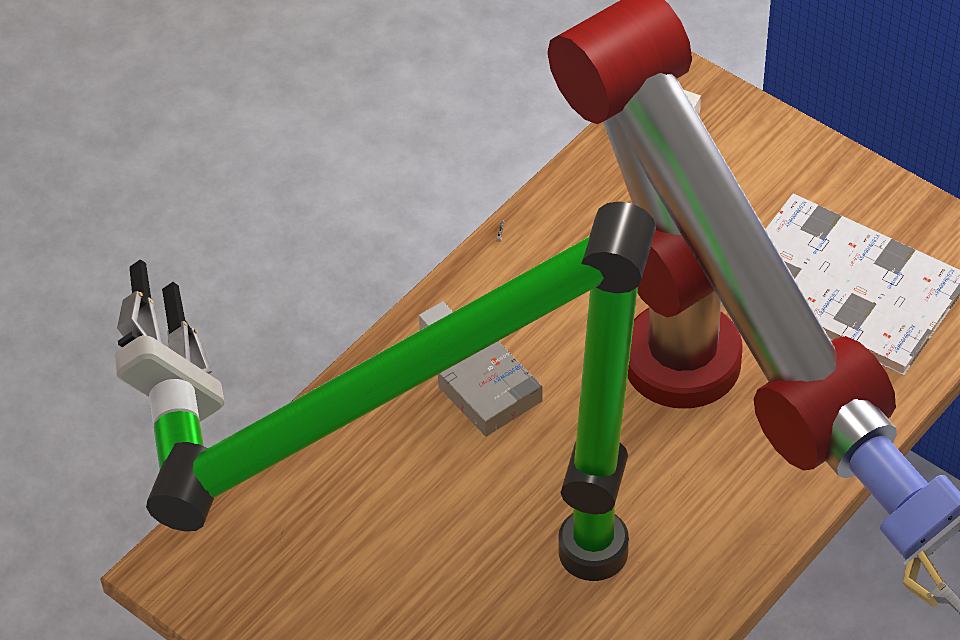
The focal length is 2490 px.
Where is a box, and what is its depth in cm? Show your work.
Pixel: (491, 388)
Opposite edges: (464, 412), (517, 361)
Span in pixels = √((517 - 464)² + (412 - 361)²) = 74 px
True span ≈ 8.2 cm
Distance = focal length × true span / span in pixels = 2490 × 8.2 / 74 = 275.9 cm
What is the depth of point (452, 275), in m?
2.77
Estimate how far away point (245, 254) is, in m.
3.88
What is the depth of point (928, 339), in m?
2.70
